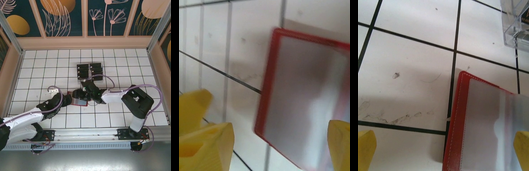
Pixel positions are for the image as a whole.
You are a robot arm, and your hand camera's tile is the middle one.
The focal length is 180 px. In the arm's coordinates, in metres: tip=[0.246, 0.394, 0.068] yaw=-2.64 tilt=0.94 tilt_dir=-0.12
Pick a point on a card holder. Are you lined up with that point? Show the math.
Card holder: at (312, 104)
Where the gripper would land if lowered vertically: (333, 113)
Gap right in the image: about -0.019 m
Gap up in the image: about 0.003 m
Image right, in the arm's axes = (cos(yaw), sin(yaw)) = (cos(-2.64), sin(-2.64)) = (-0.877, -0.481)
Image up, in the arm's axes = (-sin(yaw), cos(yaw)) = (0.481, -0.877)
Move = gap right * image right + gap up * image up = -0.019 * (-0.877, -0.481) + 0.003 * (0.481, -0.877) = (0.018, 0.007) m
New position = tip + move = (0.246, 0.394) + (0.018, 0.007) = (0.264, 0.401) m
Distance to move = sqrt(0.018^2 + 0.007^2) = 0.019 m
Lined up (within 0.02 m)? 0.019 < 0.02, so yes
